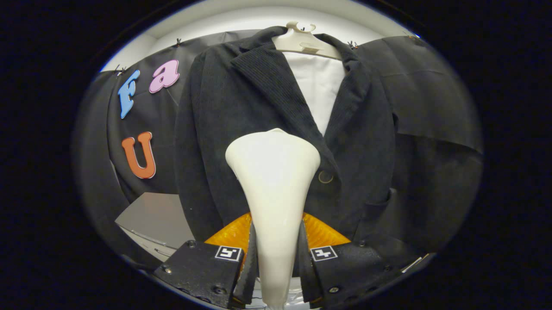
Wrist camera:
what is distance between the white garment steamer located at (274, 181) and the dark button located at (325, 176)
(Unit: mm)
89 millimetres.
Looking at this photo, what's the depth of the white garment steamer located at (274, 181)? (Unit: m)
0.116 metres.
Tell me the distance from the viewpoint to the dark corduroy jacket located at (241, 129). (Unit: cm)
15.9 centimetres.
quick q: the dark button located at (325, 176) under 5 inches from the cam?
No.
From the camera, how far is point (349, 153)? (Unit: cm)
19.9 centimetres.
